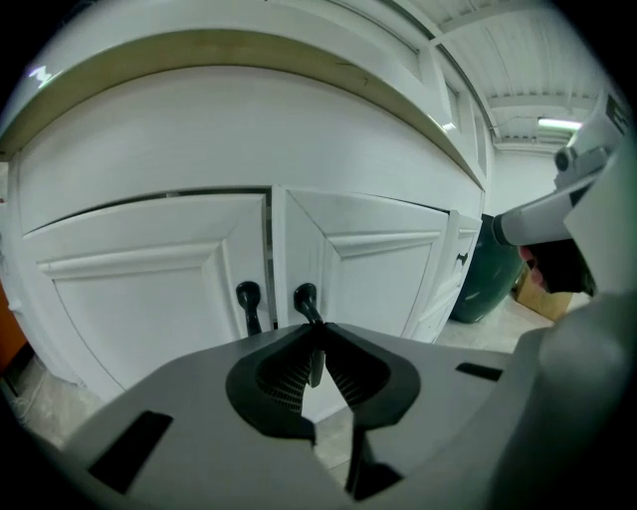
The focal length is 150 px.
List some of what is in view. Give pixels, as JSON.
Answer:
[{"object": "dark green bin", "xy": [493, 268]}]

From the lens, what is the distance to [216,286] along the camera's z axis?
4.21 inches

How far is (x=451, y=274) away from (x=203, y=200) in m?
0.50

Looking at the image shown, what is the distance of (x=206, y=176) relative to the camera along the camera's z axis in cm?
7.3

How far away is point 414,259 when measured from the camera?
0.609ft

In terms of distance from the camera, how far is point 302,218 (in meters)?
0.11

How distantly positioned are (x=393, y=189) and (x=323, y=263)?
0.340 ft

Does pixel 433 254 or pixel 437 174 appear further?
pixel 433 254

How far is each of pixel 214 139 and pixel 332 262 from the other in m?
0.13

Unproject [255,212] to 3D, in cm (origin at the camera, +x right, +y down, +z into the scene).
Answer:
(-4.6, -3.0, 10.3)

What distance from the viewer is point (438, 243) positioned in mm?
208

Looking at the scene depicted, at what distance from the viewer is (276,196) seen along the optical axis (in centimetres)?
10.6

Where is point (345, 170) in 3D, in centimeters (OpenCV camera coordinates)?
(2.5, -7.4, 12.2)

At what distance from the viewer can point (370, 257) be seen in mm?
148

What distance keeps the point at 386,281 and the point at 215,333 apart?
7.73 inches

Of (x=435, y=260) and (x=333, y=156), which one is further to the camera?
(x=435, y=260)

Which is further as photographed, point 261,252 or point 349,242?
point 349,242

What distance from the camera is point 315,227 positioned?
119mm
